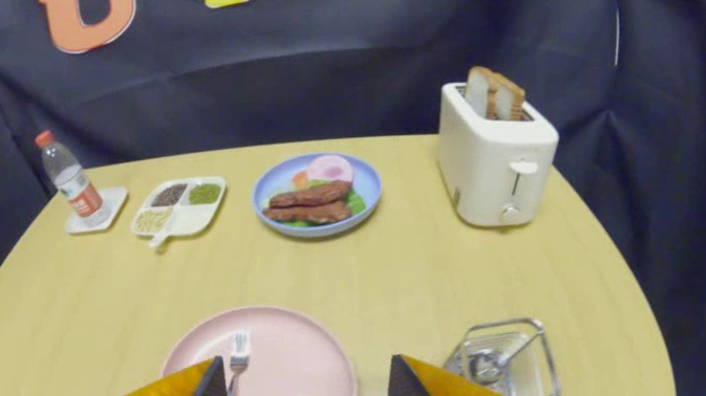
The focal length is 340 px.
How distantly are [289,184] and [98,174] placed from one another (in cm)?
53.1

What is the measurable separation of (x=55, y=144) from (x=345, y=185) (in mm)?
492

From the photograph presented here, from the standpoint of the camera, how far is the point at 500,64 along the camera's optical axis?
68.8 centimetres

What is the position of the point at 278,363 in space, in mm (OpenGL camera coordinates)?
(-70, -188, -293)

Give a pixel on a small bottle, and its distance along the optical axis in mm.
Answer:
(69, 180), 410 mm

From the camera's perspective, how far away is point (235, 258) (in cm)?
42.8

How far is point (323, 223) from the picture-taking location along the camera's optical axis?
1.485 feet

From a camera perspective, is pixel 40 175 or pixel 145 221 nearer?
pixel 145 221

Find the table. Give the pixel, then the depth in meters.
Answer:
(403,276), 0.395 meters

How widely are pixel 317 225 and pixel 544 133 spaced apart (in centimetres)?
33.0

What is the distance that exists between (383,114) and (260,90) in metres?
0.284

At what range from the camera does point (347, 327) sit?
335 mm

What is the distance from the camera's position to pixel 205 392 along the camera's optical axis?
94 millimetres

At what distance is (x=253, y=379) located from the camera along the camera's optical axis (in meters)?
0.275

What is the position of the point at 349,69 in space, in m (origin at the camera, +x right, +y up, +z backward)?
(0.001, 0.321, -0.688)

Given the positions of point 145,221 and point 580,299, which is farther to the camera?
point 145,221

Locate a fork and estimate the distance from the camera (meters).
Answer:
(237, 355), 0.297 meters

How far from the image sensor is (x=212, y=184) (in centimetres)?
54.7

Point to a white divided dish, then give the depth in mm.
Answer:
[179,206], 491 mm

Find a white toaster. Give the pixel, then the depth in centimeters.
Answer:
(495, 160), 37.6 centimeters

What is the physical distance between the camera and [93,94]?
2.041ft

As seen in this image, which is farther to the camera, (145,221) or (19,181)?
(19,181)

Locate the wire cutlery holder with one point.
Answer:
(509, 358)
